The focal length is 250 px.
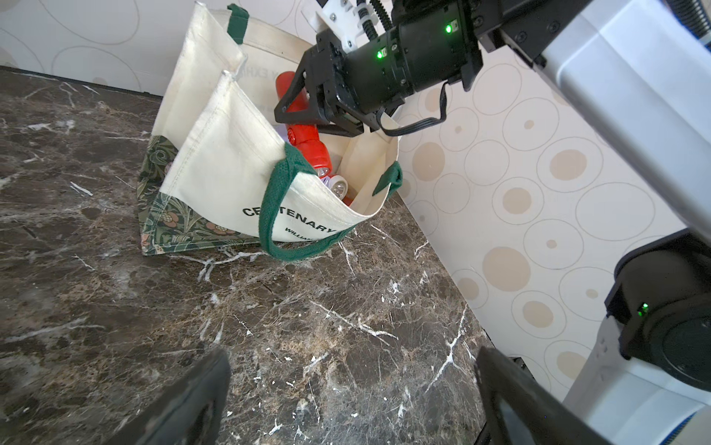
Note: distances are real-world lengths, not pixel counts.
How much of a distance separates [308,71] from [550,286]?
2.080ft

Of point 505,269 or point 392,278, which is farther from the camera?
point 505,269

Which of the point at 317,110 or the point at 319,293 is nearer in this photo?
the point at 317,110

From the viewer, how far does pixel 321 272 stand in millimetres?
424

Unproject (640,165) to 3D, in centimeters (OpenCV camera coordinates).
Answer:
(19.5, -3.6, 16.8)

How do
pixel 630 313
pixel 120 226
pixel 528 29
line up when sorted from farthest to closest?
pixel 120 226
pixel 630 313
pixel 528 29

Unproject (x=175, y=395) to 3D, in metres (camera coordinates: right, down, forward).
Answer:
(-0.050, 0.046, 0.070)

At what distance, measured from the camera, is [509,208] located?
59.2 cm

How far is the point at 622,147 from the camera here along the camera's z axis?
0.169 meters

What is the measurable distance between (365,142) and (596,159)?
18.09 inches

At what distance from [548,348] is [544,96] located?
522 millimetres

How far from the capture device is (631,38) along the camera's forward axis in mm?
147

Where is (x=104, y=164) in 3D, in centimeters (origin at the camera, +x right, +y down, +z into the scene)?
(-32.9, -7.2, 33.0)

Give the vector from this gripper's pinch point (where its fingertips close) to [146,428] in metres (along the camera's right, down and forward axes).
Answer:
(-0.050, -0.003, -0.035)

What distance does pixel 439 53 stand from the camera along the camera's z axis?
20.3cm

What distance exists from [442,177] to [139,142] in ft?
2.171

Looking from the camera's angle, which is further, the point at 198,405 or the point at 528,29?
the point at 528,29

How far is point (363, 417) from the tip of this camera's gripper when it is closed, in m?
0.307

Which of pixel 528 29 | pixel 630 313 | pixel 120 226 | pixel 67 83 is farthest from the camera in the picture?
pixel 67 83

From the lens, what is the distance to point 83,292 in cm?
25.3

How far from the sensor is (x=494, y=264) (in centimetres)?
62.7

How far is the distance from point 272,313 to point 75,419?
18.7 cm

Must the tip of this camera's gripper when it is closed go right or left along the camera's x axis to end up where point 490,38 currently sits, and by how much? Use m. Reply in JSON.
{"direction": "right", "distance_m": 0.102}

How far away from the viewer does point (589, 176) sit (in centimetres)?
48.9

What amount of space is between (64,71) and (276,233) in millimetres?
424

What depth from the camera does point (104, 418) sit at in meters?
0.216

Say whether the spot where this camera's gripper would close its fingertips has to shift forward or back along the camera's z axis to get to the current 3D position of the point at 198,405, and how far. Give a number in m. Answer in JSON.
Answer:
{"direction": "back", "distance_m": 0.019}
